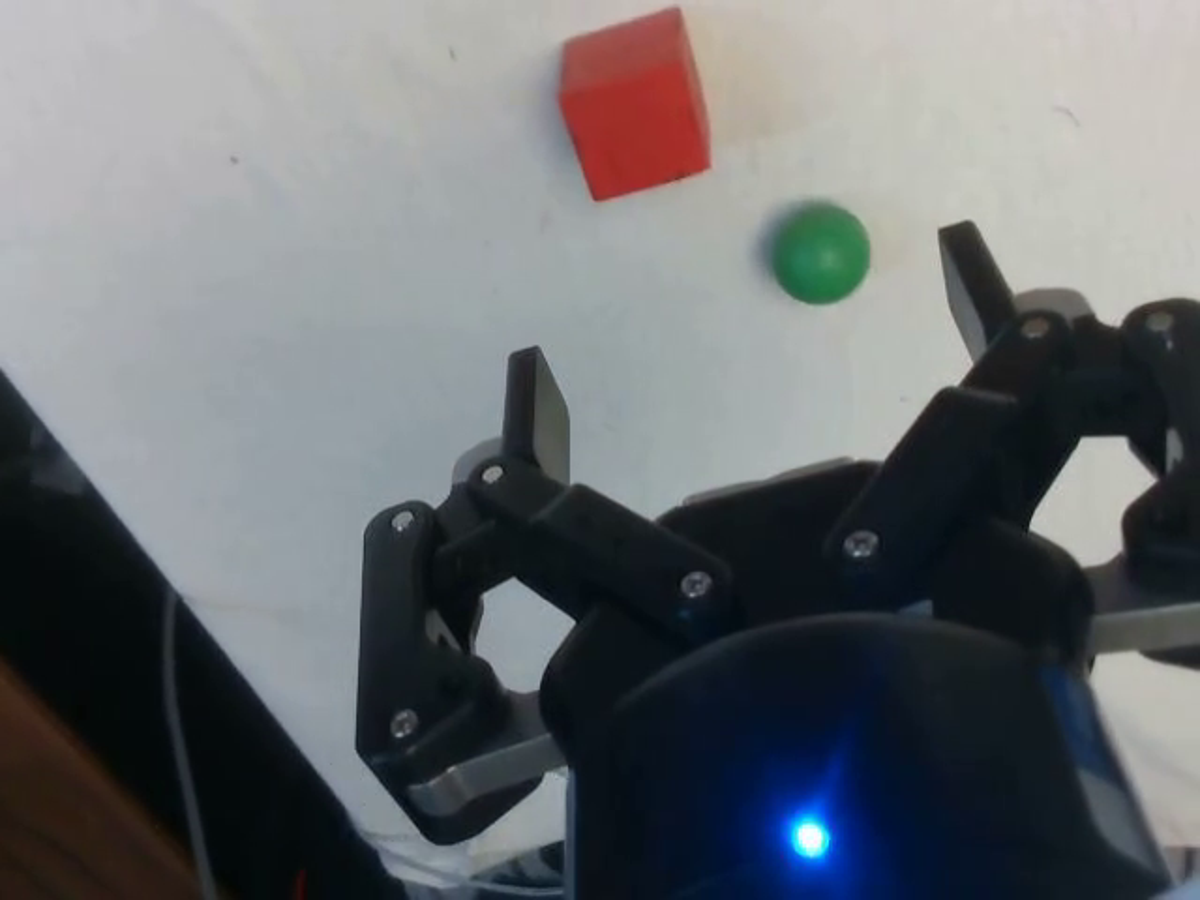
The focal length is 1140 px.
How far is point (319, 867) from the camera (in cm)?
115.7
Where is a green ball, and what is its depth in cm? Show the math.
Location: (820, 250)
Opposite edges: (781, 288), (854, 215)
Span in pixels = √((854 - 781)² + (288 - 215)²) = 103 px
Real span ≈ 4.3 cm
Depth = focal length · real span / span in pixels = 1140 · 4.3 / 103 = 47.6 cm
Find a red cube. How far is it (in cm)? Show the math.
Location: (636, 126)
Opposite edges: (567, 126), (700, 86)
Span in pixels = √((700 - 567)² + (126 - 86)²) = 139 px
Real span ≈ 5.3 cm
Depth = focal length · real span / span in pixels = 1140 · 5.3 / 139 = 43.5 cm
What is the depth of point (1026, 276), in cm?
53.5
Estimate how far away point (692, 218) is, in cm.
52.0
